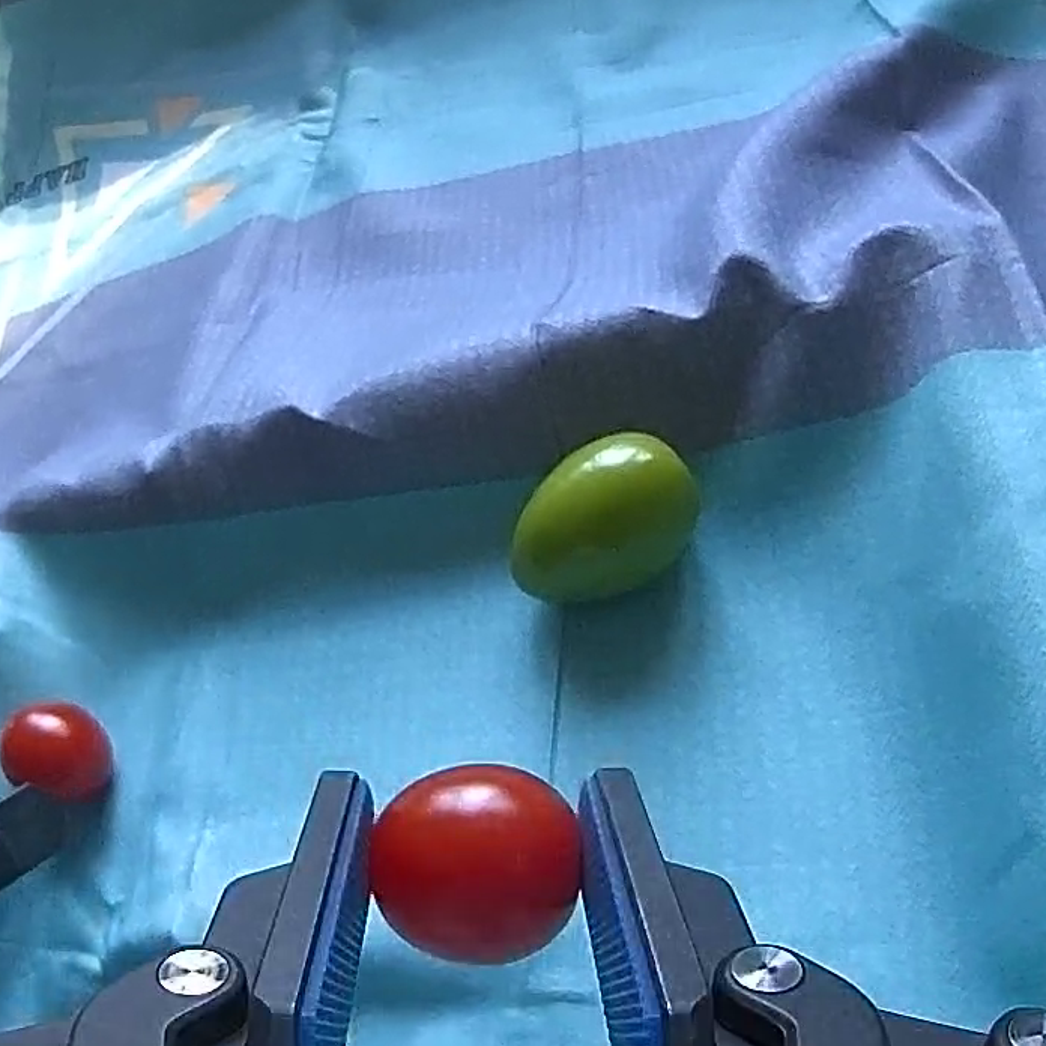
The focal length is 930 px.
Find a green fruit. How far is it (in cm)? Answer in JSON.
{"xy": [609, 514], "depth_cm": 19.6}
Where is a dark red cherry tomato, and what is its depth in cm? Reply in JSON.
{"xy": [475, 854], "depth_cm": 10.6}
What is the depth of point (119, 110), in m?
0.459
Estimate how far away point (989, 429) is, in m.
0.165
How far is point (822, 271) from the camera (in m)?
0.198
